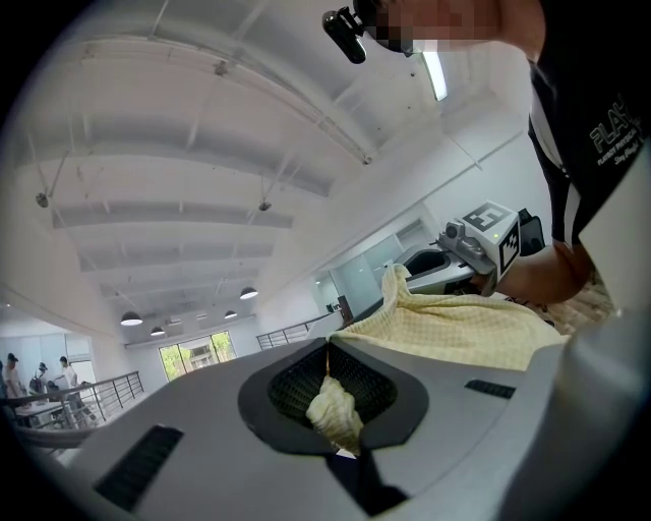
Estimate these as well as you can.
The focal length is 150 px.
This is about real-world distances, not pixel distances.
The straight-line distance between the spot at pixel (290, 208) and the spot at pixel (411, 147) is 2.99 m.
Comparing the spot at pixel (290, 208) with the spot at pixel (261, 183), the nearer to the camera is the spot at pixel (261, 183).
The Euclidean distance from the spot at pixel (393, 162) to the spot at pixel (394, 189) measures 0.56 m.
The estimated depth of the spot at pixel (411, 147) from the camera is 2.28 m.
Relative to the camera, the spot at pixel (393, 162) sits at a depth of 2.55 m.
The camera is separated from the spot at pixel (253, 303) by 6.44 m.
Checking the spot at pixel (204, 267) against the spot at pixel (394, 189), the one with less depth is the spot at pixel (394, 189).
